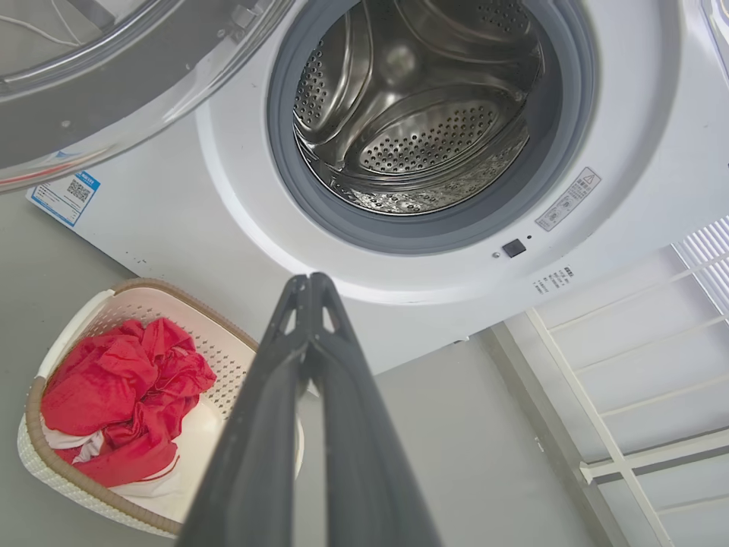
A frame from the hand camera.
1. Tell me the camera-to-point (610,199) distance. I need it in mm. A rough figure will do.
457 mm.
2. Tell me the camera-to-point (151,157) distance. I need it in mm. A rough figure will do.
423 mm.
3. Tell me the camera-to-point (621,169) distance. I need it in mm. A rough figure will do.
437 mm.
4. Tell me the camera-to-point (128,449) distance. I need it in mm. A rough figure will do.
382 mm.
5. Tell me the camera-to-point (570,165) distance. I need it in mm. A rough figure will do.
441 mm.
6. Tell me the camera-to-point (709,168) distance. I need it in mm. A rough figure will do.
421 mm.
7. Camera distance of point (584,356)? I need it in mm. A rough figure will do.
1858 mm.
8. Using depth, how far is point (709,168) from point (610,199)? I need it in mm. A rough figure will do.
93 mm.
